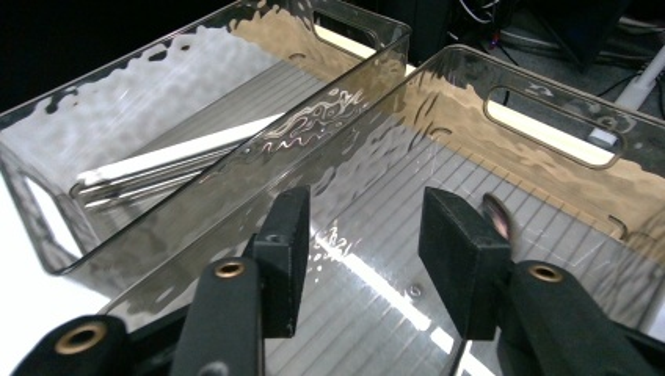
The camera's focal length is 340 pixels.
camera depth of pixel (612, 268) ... 19.7 centimeters.
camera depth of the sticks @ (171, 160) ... 28.4 centimeters.
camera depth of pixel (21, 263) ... 24.8 centimeters.
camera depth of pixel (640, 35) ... 137.3 centimeters.
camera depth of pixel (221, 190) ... 19.0 centimeters.
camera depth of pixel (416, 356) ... 18.2 centimeters.
